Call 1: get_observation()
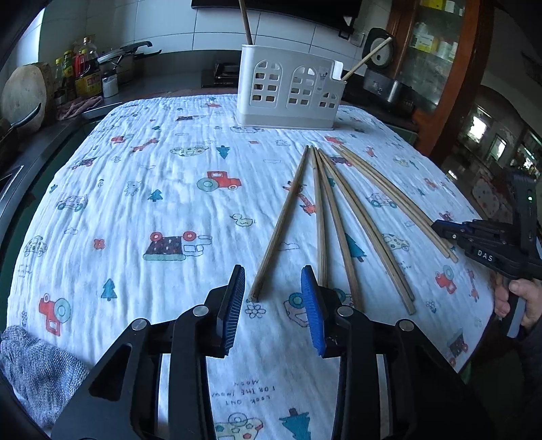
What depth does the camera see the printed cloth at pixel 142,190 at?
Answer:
18.7 cm
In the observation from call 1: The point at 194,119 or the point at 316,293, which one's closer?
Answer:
the point at 316,293
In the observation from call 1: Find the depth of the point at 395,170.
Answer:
31.2 cm
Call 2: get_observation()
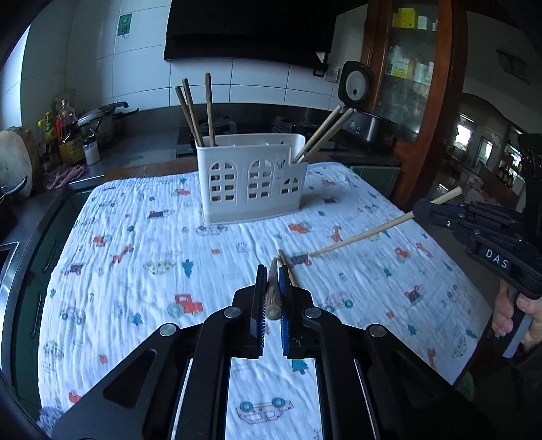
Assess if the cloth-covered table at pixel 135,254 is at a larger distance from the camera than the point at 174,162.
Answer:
no
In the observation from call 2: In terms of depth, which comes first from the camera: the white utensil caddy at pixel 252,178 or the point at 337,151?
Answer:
the white utensil caddy at pixel 252,178
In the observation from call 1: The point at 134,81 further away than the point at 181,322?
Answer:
yes
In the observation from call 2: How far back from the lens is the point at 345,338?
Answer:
6.1 cm
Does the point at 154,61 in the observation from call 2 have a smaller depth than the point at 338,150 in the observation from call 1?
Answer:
no
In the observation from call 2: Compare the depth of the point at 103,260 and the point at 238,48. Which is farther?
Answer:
the point at 238,48
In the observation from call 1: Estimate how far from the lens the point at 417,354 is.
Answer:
4.9 cm
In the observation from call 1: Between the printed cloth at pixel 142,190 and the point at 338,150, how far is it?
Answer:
28.1 cm
